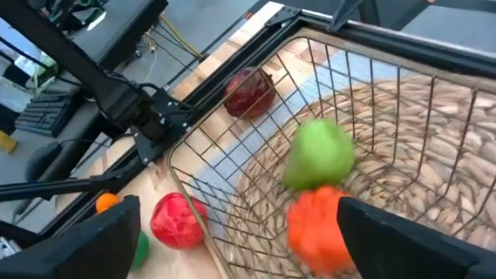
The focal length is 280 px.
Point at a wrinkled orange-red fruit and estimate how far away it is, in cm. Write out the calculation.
Pixel: (316, 242)
Edge pixels: (314, 191), (322, 274)
Size in the image = √((322 − 314)² + (274 − 191)²) = 83 px
Real size ≈ 7.6 cm
Depth = focal length × real size ÷ size in the image = 280 × 7.6 ÷ 83 = 25.6 cm
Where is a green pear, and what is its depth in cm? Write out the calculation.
Pixel: (322, 153)
Edge pixels: (291, 148), (351, 166)
Size in the image = √((351 − 291)² + (166 − 148)²) = 63 px
Real size ≈ 6.9 cm
Depth = focal length × real size ÷ size in the image = 280 × 6.9 ÷ 63 = 30.7 cm
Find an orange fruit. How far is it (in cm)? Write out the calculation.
Pixel: (109, 196)
Edge pixels: (95, 207), (115, 195)
Size in the image = √((115 − 95)² + (207 − 195)²) = 23 px
Real size ≈ 4.3 cm
Depth = focal length × real size ÷ size in the image = 280 × 4.3 ÷ 23 = 52.3 cm
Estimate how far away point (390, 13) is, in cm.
161.1
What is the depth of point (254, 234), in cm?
35.9
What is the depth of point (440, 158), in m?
0.292
